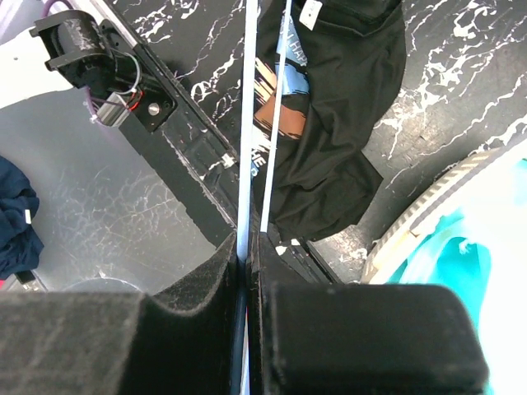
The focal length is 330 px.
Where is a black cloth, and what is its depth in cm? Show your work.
Position in the image: (20, 244)
Endpoints: (21, 172), (21, 270)
Apparent size = 270 - 172 = 98 px
Real size ≈ 19.3 cm
Depth = focal length * real size / apparent size = 330 * 19.3 / 98 = 65.0 cm
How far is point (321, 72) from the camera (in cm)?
38.8
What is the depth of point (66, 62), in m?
0.388
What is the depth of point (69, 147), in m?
0.596
